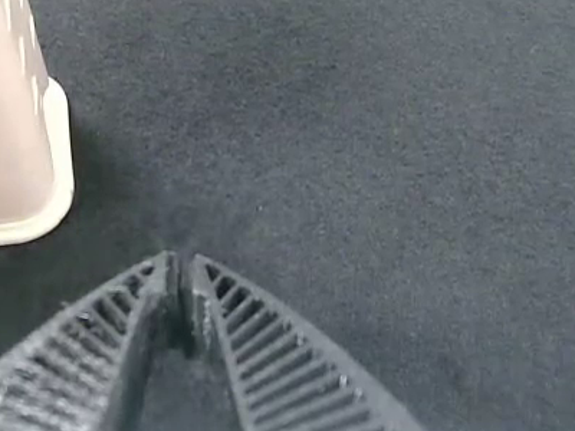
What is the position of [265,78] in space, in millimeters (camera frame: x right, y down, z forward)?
(-8, -52, 244)

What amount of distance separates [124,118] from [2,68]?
0.078 meters

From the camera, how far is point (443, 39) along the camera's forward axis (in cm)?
26.2

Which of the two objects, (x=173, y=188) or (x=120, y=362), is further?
(x=173, y=188)

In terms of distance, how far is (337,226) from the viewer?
8.46 inches

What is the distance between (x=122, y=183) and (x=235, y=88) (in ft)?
0.187

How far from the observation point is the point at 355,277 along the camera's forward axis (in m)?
0.207

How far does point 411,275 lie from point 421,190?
3.2 cm

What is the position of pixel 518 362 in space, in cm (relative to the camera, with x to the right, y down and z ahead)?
(6.5, 4.2, 20.0)

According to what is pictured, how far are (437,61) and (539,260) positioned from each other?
3.37 inches

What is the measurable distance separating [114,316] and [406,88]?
0.542 feet

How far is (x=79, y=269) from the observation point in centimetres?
19.7

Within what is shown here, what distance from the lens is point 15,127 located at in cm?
16.8

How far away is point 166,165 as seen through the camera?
0.220 metres

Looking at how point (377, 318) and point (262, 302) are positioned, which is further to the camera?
point (377, 318)

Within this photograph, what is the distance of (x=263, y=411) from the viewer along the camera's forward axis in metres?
0.096

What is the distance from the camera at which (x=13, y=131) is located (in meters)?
0.168

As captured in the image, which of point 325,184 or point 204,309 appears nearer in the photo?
point 204,309

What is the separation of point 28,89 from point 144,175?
2.26 inches

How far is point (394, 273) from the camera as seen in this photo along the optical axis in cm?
20.9

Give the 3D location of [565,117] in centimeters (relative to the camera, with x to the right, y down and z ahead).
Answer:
(10.0, -3.6, 24.7)
